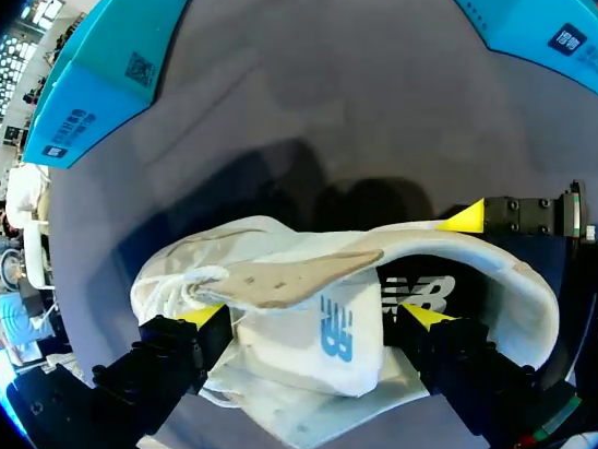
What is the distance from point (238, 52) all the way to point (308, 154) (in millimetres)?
153

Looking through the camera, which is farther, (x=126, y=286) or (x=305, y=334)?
(x=126, y=286)

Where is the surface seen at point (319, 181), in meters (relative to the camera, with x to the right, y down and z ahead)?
(0.016, -0.033, 0.177)

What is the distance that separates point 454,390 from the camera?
45 millimetres

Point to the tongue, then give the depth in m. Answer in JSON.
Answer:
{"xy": [317, 351], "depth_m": 0.087}

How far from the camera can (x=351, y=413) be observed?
8.0 centimetres

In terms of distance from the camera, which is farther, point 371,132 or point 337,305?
point 371,132

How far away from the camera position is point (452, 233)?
0.278ft

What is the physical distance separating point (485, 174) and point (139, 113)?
15.69 inches

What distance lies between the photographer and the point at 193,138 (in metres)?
0.21

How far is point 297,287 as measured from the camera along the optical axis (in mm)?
71

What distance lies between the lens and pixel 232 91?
0.644ft

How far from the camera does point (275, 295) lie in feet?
0.23

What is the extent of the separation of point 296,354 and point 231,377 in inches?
1.90

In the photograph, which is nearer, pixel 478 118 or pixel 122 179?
pixel 478 118

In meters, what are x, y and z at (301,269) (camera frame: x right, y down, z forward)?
(0.001, 0.016, 0.082)

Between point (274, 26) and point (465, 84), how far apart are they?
0.687 ft

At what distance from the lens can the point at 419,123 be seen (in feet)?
0.51
